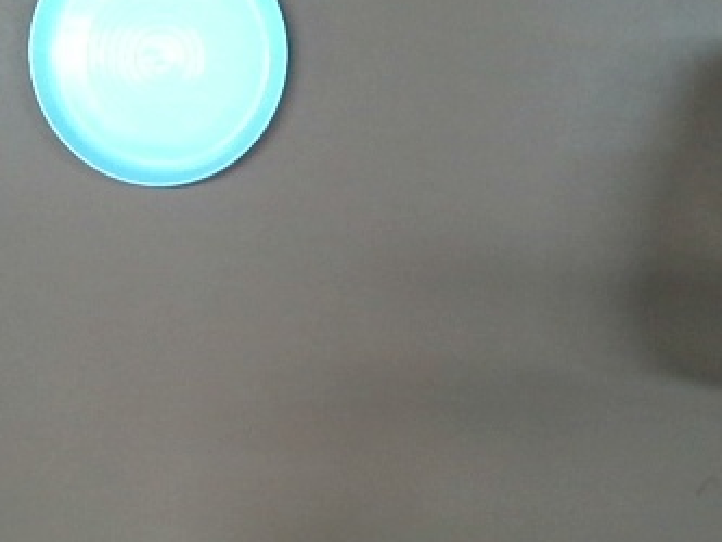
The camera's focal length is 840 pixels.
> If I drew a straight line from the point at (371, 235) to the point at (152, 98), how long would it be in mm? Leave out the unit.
191
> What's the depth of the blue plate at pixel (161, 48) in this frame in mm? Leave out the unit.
592
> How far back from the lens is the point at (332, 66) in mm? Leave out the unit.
618
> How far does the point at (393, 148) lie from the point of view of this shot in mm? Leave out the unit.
632
